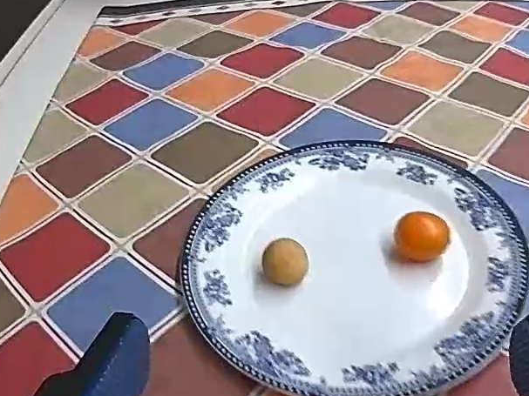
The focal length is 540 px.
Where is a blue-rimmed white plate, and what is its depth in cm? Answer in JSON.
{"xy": [371, 326], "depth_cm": 29.6}
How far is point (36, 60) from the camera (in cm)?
59.2
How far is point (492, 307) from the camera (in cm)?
29.4
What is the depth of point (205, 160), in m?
0.425
